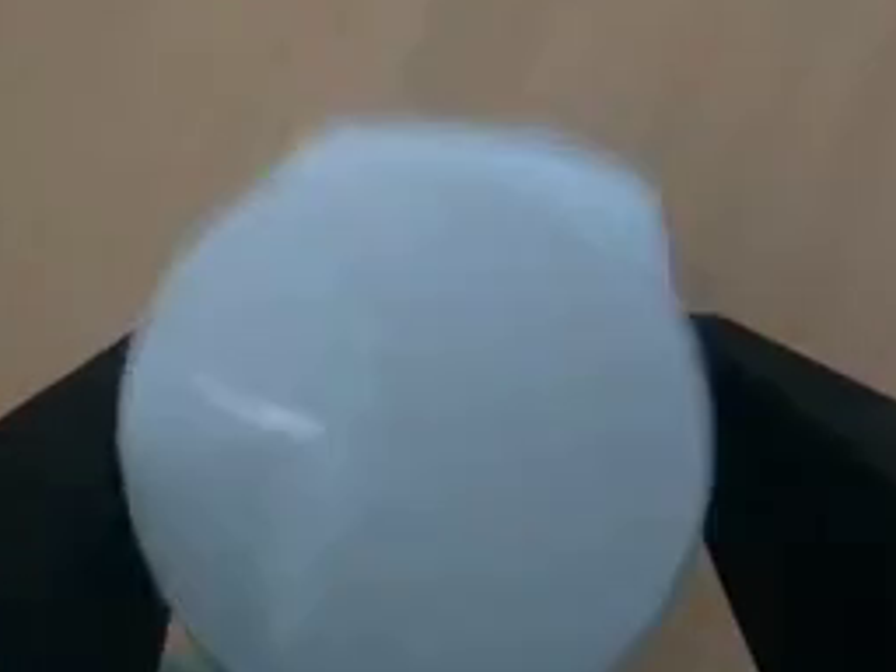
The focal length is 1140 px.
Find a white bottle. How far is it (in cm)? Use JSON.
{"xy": [411, 425], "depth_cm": 7.7}
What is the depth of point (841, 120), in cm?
15.0
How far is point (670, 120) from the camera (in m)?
0.154
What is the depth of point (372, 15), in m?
0.164
